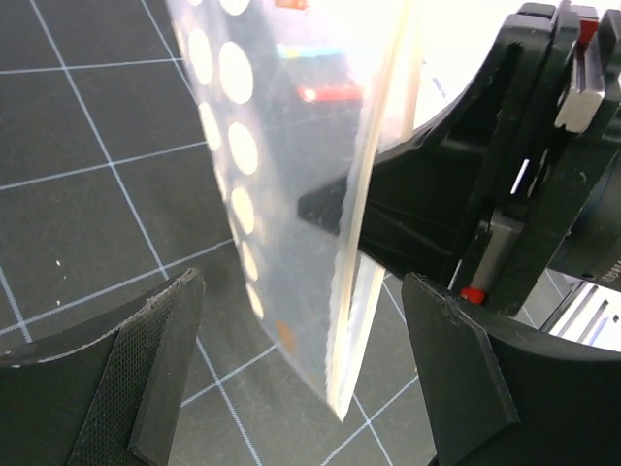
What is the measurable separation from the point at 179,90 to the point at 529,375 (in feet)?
1.394

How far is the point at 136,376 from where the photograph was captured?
9.0cm

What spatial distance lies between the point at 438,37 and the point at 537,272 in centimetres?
72.0

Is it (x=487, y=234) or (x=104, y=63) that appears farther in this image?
(x=104, y=63)

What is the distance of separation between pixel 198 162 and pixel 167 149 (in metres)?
0.031

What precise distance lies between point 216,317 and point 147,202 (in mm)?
122

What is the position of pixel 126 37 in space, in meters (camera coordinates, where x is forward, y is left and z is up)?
(0.400, 0.196, 0.210)

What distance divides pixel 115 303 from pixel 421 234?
10.07 inches

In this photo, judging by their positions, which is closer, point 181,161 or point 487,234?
point 487,234

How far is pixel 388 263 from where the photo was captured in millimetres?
165

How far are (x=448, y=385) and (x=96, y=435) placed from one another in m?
0.085

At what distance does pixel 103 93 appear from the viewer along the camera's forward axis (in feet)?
1.194

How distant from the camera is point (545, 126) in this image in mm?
102

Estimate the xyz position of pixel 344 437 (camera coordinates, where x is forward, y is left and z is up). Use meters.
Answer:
(0.348, -0.031, -0.186)

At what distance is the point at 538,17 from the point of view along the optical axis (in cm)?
10.0

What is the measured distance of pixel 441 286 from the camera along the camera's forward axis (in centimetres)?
12.3

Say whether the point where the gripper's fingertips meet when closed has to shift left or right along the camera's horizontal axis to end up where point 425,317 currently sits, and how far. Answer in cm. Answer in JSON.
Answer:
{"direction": "right", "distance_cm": 4.0}

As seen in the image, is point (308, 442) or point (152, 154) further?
point (152, 154)

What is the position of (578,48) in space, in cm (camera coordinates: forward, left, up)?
(9.9, -7.1, 4.9)

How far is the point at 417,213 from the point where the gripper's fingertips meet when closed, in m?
0.053

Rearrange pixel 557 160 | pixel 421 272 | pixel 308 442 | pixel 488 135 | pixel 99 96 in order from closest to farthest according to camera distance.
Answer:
pixel 557 160
pixel 488 135
pixel 421 272
pixel 308 442
pixel 99 96

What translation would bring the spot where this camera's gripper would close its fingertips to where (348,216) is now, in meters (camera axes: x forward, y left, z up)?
(0.023, -0.020, 0.027)

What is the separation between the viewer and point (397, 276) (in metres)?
0.163

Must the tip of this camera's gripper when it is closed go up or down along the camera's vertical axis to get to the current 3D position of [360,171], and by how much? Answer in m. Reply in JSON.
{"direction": "up", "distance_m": 0.045}

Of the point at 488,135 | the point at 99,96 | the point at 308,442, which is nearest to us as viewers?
the point at 488,135

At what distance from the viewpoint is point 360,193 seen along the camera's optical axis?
0.162 meters

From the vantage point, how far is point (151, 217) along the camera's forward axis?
34.2 centimetres
